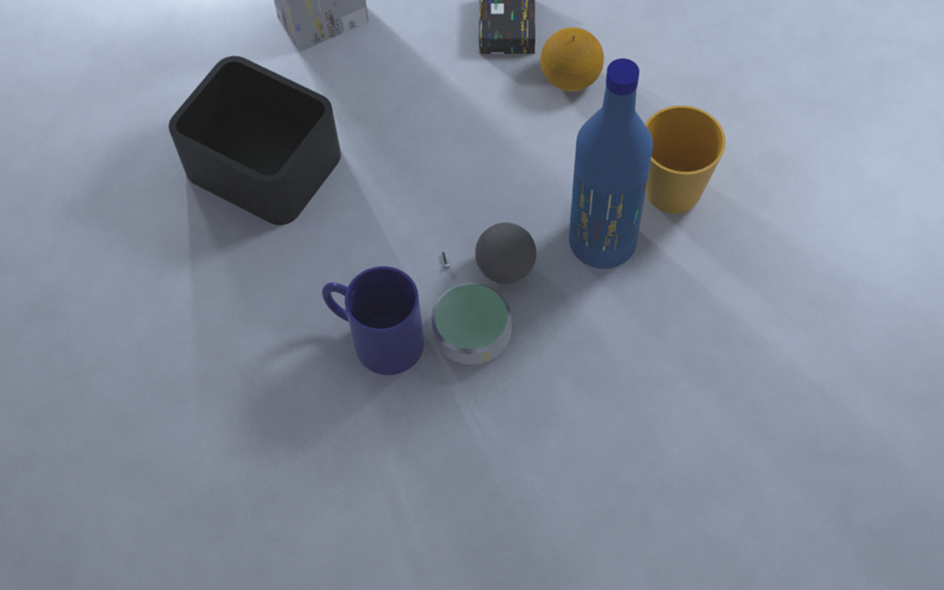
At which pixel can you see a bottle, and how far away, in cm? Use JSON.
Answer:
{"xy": [611, 174], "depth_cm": 130.7}

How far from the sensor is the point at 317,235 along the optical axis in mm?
1501

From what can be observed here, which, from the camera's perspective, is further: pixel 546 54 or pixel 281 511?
pixel 546 54

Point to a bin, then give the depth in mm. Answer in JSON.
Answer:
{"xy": [257, 139], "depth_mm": 1562}

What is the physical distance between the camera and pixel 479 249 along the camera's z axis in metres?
1.429

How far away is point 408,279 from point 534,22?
421mm

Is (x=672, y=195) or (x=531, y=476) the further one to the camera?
(x=672, y=195)

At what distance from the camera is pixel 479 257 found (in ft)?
4.689

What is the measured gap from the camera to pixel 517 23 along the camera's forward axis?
5.254ft

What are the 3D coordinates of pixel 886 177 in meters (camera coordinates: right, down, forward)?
(0.472, -0.134, 1.519)

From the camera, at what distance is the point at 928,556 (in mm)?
1309

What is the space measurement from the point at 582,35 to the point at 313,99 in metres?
0.320

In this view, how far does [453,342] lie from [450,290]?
0.206 ft

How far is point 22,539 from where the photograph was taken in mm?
1340

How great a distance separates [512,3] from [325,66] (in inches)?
9.39

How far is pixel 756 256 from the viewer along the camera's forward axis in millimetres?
1474

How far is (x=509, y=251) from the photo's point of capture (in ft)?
4.632

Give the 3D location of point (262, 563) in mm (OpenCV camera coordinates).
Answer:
(-208, 266, 1322)

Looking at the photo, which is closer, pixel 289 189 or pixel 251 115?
pixel 289 189
